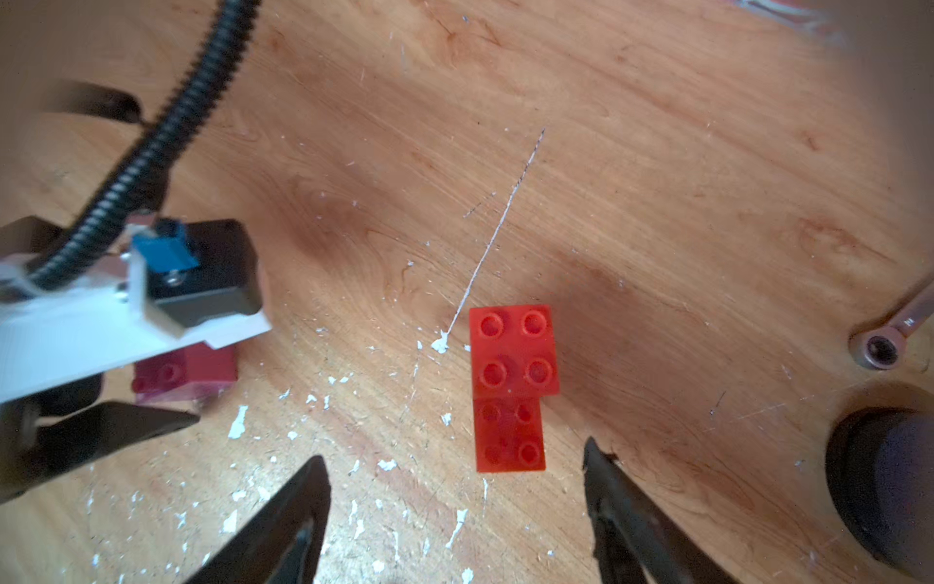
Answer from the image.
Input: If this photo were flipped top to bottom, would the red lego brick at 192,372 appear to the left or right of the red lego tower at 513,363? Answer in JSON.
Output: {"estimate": "left"}
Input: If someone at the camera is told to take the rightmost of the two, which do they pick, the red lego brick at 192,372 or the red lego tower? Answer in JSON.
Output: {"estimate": "the red lego tower"}
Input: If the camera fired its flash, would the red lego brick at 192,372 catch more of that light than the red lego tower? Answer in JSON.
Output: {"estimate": "no"}
